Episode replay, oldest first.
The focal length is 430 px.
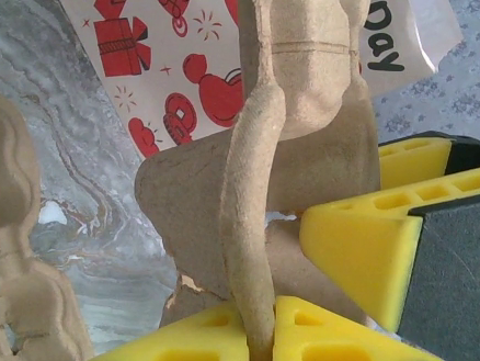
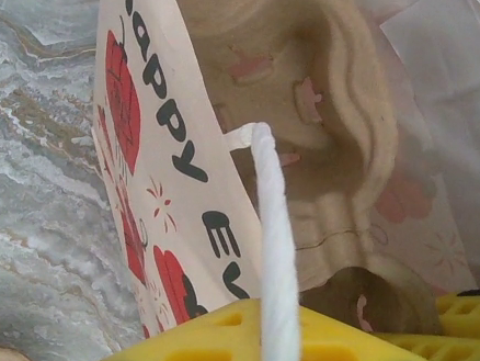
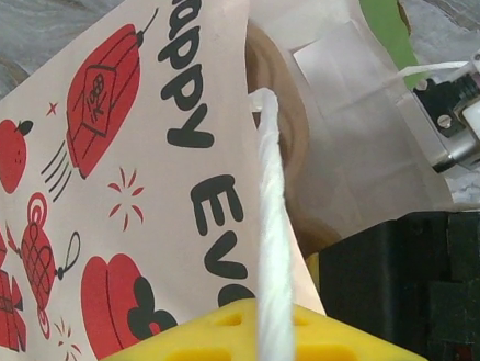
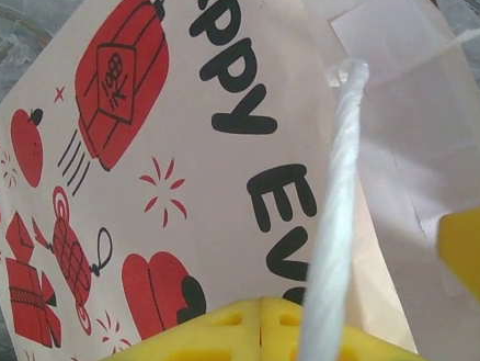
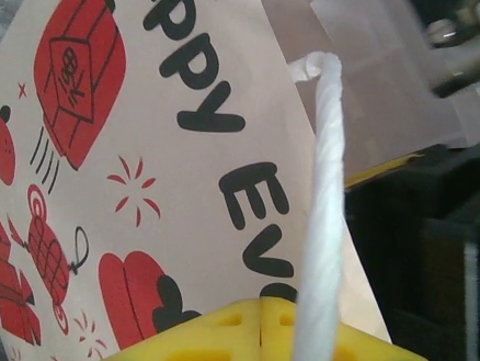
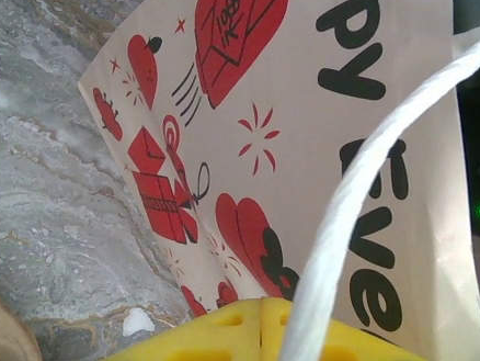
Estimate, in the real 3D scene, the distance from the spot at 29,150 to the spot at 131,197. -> about 7.2 cm
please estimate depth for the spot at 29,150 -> about 27.9 cm
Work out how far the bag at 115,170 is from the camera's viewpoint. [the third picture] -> about 15.2 cm
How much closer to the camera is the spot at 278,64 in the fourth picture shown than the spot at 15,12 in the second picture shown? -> 23.6 cm
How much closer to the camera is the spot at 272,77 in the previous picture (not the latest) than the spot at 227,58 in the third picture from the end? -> 2.4 cm
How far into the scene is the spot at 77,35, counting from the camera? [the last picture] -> about 30.2 cm
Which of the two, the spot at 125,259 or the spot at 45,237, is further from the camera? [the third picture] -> the spot at 45,237
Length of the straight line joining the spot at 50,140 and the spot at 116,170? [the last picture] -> about 4.8 cm
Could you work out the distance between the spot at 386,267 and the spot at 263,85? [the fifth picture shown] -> about 6.7 cm
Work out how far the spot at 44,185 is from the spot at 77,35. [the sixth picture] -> about 10.9 cm
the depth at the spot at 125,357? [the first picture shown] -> about 6.8 cm
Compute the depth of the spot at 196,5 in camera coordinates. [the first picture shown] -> about 28.9 cm
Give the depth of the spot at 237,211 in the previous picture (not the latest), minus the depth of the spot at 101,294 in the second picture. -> -23.4 cm
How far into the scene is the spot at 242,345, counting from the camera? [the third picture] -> about 7.1 cm
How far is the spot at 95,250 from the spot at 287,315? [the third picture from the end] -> about 10.4 cm
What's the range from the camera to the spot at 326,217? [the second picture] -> about 16.9 cm
